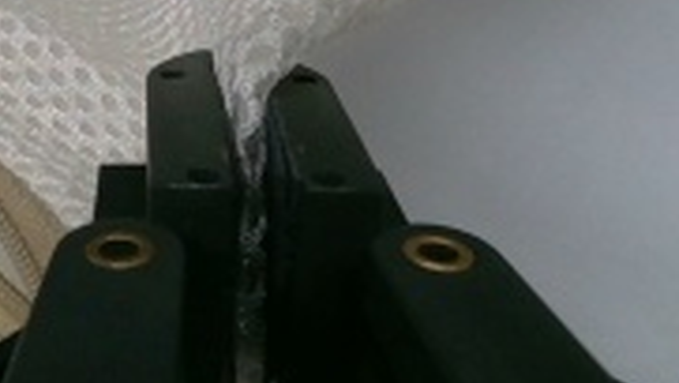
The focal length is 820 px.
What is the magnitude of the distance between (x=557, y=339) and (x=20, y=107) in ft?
0.234

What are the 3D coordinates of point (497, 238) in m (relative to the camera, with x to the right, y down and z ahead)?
(0.030, 0.009, 0.173)

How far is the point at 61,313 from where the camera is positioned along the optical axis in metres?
0.061

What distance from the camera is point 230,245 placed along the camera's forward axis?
3.12 inches

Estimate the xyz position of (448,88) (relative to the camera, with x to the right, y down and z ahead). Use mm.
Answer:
(23, -23, 187)

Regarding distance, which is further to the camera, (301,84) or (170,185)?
(301,84)

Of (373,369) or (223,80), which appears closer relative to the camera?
(373,369)

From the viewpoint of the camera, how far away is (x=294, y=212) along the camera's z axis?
78mm

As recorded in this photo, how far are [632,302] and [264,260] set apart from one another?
0.102 m

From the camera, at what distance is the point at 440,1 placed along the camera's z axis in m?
0.197

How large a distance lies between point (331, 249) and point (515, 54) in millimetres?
125

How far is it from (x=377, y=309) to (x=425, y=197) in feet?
0.349

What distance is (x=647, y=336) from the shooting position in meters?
0.166

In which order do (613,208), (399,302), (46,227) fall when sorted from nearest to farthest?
(399,302)
(46,227)
(613,208)

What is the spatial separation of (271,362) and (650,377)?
0.101 meters

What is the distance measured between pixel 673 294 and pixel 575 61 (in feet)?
0.171

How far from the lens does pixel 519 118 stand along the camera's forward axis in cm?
18.5

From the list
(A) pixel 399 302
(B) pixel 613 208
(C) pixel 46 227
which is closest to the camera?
(A) pixel 399 302

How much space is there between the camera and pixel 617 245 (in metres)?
0.173

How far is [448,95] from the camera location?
7.36 inches

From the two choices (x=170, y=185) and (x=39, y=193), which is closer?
(x=170, y=185)

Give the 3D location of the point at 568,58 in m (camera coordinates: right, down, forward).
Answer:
(0.049, -0.030, 0.191)

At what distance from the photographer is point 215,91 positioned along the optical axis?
0.097 m
